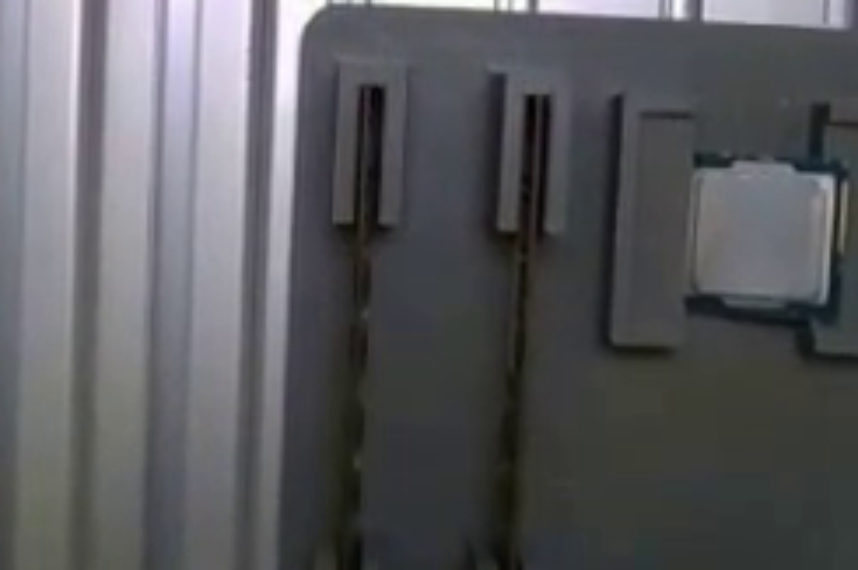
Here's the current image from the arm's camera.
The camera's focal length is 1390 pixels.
Quick check: width of the square silver processor chip at (768, 218)?
About 3.2 centimetres.

